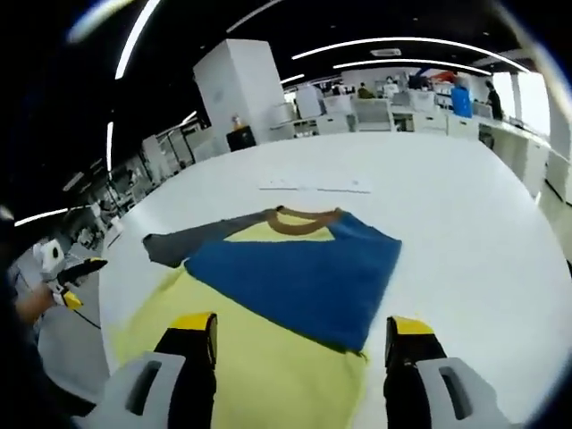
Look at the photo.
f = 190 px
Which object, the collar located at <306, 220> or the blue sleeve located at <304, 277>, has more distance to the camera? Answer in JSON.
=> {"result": "collar"}
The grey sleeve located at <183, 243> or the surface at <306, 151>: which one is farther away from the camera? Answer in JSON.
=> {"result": "surface at <306, 151>"}
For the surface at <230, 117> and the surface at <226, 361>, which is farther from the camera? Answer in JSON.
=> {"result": "surface at <230, 117>"}
